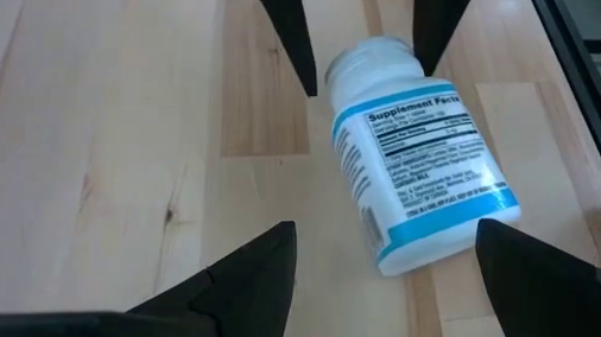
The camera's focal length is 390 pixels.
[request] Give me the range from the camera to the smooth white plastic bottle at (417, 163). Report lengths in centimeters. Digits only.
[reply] 12.7
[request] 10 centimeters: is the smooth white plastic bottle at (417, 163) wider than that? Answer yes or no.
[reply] No
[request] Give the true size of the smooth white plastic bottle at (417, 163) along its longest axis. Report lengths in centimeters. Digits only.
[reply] 8.4
